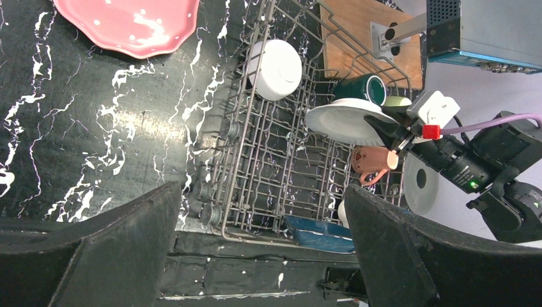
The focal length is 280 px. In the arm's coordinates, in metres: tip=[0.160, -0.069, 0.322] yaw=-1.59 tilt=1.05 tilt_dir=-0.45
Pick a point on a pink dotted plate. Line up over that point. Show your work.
Pink dotted plate: at (140, 28)
Spot straight below the gripper: (139, 174)
Gap right in the image ≈ -0.006 m
Gap up in the image ≈ 0.211 m
Image right, in the arm's axes = (cos(yaw), sin(yaw)) = (cos(-1.59), sin(-1.59)) = (-0.019, -1.000)
Image up, in the arm's axes = (-sin(yaw), cos(yaw)) = (1.000, -0.019)
Move = gap right · image right + gap up · image up = -0.006 · (-0.019, -1.000) + 0.211 · (1.000, -0.019) = (0.211, 0.002) m
New position = tip + move = (0.160, -0.069) + (0.211, 0.002) = (0.371, -0.067) m
Length of the move = √(0.211² + 0.002²) = 0.211 m
Already lined up (within 0.02 m)? 0.211 ≥ 0.02, so no
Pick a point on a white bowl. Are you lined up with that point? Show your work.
White bowl: at (281, 70)
Spot straight below the gripper: (139, 174)
Gap right in the image ≈ 0.208 m
Gap up in the image ≈ 0.174 m
Image right, in the arm's axes = (cos(yaw), sin(yaw)) = (cos(-1.59), sin(-1.59)) = (-0.019, -1.000)
Image up, in the arm's axes = (-sin(yaw), cos(yaw)) = (1.000, -0.019)
Move = gap right · image right + gap up · image up = 0.208 · (-0.019, -1.000) + 0.174 · (1.000, -0.019) = (0.170, -0.211) m
New position = tip + move = (0.160, -0.069) + (0.170, -0.211) = (0.330, -0.280) m
Length of the move = √(0.170² + (-0.211)²) = 0.271 m
Lined up (within 0.02 m)? 0.271 ≥ 0.02, so no
